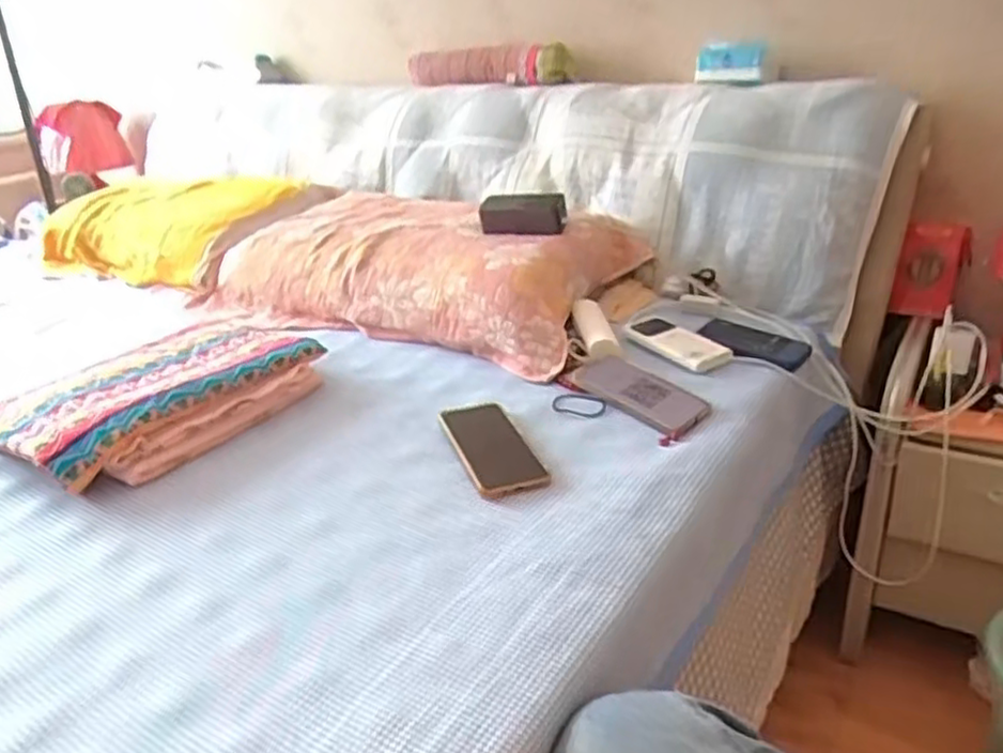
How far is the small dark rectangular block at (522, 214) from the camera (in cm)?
115.6
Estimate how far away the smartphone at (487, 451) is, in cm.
81.9
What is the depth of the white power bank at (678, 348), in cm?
102.6
